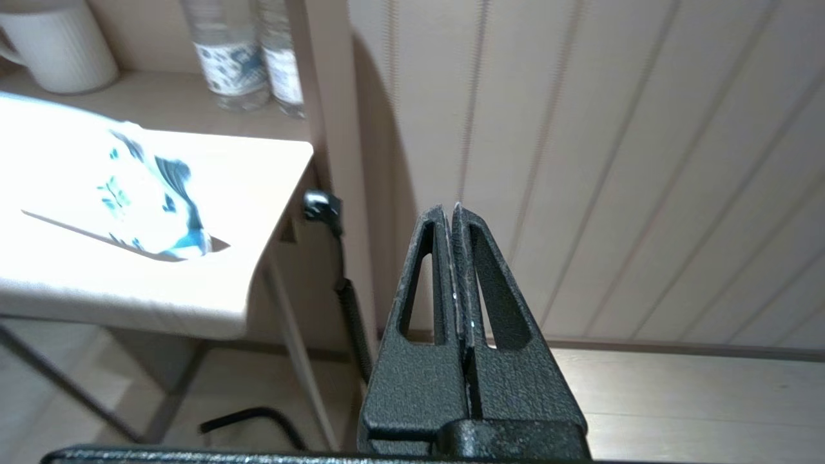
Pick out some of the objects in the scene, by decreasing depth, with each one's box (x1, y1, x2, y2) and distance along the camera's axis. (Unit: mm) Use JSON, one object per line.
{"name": "white ribbed mug", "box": [0, 0, 119, 93], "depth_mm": 499}
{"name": "clear plastic bottle", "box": [180, 0, 269, 111], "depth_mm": 448}
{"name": "clear plastic bottle", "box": [258, 0, 304, 119], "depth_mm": 445}

